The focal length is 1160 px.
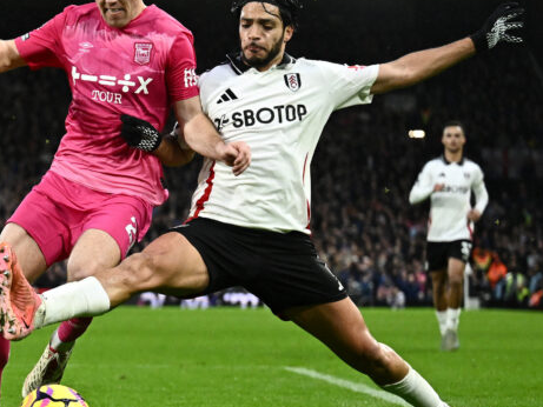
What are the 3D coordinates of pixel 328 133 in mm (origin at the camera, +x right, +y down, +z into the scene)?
(1819, -2257, 37524)

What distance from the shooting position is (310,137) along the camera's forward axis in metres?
5.91

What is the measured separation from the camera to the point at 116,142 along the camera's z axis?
6210 millimetres

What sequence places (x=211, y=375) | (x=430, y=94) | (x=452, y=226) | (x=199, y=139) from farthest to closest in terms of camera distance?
1. (x=430, y=94)
2. (x=452, y=226)
3. (x=211, y=375)
4. (x=199, y=139)

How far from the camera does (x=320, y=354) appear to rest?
13128 millimetres

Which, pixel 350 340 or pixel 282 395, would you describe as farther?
pixel 282 395

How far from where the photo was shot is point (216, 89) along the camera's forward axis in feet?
19.5

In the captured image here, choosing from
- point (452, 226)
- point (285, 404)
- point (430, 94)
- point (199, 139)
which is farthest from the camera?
point (430, 94)

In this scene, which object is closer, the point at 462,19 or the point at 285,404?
the point at 285,404

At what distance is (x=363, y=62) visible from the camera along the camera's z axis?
36.7 metres

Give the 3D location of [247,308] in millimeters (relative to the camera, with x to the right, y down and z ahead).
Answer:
(-624, 2787, 30801)

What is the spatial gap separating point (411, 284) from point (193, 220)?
2611 cm

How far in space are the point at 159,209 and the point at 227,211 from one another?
2913 centimetres

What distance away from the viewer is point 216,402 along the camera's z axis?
26.6 ft

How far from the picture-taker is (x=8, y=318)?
184 inches

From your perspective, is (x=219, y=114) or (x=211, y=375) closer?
(x=219, y=114)

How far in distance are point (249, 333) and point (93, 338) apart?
2.62m

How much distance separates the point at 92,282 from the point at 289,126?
132cm

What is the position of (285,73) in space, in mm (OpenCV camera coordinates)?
(72, -662, 5915)

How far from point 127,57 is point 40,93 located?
32355mm

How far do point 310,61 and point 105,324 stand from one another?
1497cm

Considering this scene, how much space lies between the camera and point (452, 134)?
1326 cm

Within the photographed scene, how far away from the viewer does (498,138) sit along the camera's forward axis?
3699 centimetres
